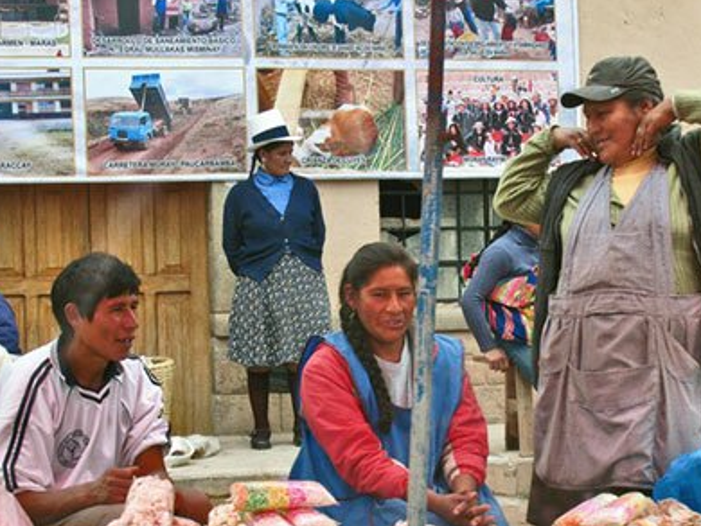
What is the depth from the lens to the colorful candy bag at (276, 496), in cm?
312.7
